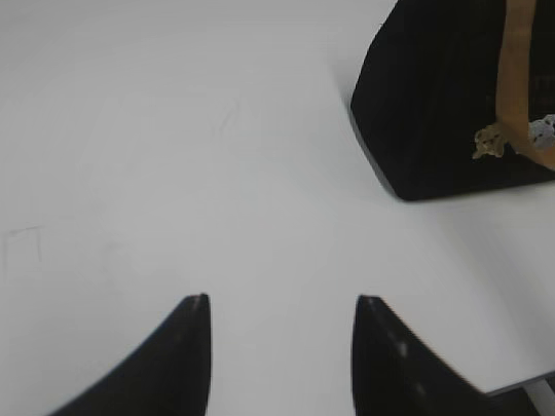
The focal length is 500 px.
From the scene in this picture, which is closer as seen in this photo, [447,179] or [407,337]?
[407,337]

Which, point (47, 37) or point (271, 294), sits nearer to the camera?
point (271, 294)

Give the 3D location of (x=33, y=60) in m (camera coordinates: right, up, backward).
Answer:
(-0.230, 0.140, -0.476)

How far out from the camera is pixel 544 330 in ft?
1.093

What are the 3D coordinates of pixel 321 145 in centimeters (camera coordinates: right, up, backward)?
(3.7, 5.3, -42.2)

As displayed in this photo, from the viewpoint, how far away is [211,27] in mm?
534

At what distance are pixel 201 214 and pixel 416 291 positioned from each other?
0.518 ft

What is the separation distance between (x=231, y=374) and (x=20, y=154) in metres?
0.242

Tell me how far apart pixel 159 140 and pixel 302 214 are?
13.6 centimetres

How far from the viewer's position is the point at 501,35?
0.323 meters

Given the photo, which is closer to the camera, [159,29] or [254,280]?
[254,280]

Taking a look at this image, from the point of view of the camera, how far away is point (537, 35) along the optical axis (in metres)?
0.329

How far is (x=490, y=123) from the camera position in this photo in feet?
1.223

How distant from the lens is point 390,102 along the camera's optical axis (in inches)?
15.62

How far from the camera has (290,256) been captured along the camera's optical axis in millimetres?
346

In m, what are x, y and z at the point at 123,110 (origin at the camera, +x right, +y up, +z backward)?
(-0.132, 0.084, -0.433)

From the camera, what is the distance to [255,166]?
40.0cm

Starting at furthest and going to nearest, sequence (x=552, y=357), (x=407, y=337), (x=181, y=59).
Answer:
1. (x=181, y=59)
2. (x=552, y=357)
3. (x=407, y=337)

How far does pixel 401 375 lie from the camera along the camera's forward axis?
0.277 feet

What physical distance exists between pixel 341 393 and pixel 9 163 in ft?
0.960

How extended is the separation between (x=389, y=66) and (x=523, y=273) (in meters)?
0.182

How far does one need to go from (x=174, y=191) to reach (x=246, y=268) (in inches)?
3.39

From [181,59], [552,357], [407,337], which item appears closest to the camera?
[407,337]
